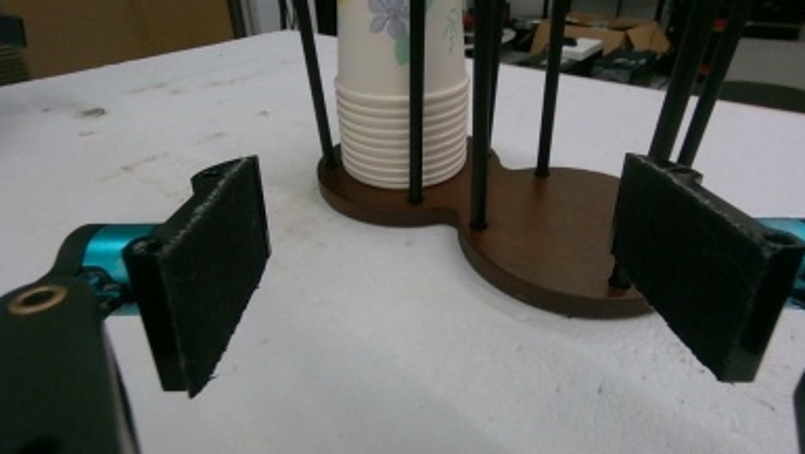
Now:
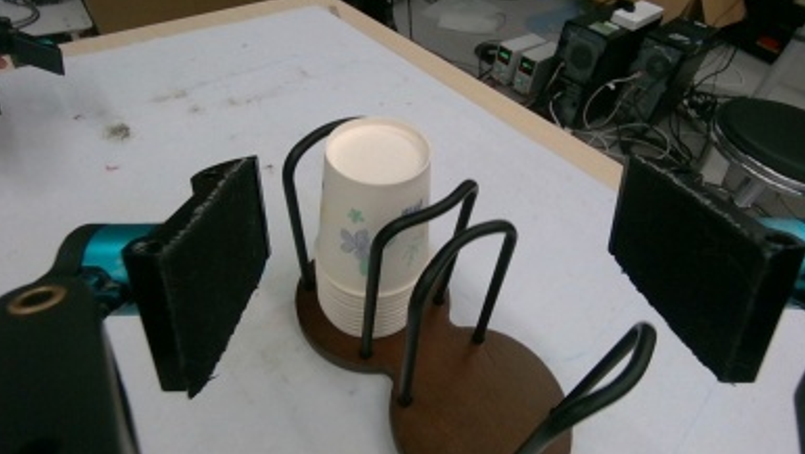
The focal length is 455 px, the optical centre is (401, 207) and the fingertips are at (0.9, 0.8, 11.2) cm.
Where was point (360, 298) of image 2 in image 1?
[402, 105]
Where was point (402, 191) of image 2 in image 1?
out of view
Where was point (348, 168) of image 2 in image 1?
out of view
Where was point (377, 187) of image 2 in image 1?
out of view
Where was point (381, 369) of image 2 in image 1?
[439, 212]
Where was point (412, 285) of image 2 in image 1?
[465, 83]
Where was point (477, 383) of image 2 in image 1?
[559, 202]
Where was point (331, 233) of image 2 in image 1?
[356, 10]
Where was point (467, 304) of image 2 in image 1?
[516, 157]
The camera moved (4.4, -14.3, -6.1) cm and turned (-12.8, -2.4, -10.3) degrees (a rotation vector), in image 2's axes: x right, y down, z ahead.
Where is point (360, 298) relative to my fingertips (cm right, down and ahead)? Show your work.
In image 1: (402, 105)
Lens distortion: small
With the camera's turn undone = (402, 105) rotated by (12.8, 2.4, 10.3) degrees = (451, -5)
Disparity in y = -5 - 298 = -303 px
Pixels from centre = -5 - 207 = -212 px
Depth = (focal length · move down - pixels from centre · move ahead) / disparity = (455 · (-14.3) - (-212) · (-6.1)) / (-303) = (-6506.5 - 1293.2) / (-303) = -7799.7 / (-303) = 25.7 cm
Right of the camera = (x - centre x) · depth / focal length = (360 - 401) · 25.7 / 455 = -2.3 cm
Down from the camera = (y - centre y) · depth / focal length = (298 - 207) · 25.7 / 455 = 5.1 cm
Offset = (right, down, depth) - fingertips = (-2.3, 5.1, 25.7) - (0.9, 0.8, 11.2) = (-3.2, 4.3, 14.5) cm
Between the fingers? no
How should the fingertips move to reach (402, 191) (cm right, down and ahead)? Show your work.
In image 1: out of view, so can't triangulate
Estimated depth ≈ 21.2 cm
Right of the camera = (x - centre x) · depth / focal length = (402 - 401) · 21.2 / 455 = 0.0 cm
Down from the camera = (y - centre y) · depth / focal length = (191 - 207) · 21.2 / 455 = -0.7 cm
Offset = (right, down, depth) - fingertips = (0.0, -0.7, 21.2) - (0.9, 0.8, 11.2) = (-0.9, -1.5, 10.0) cm
Between the fingers? no
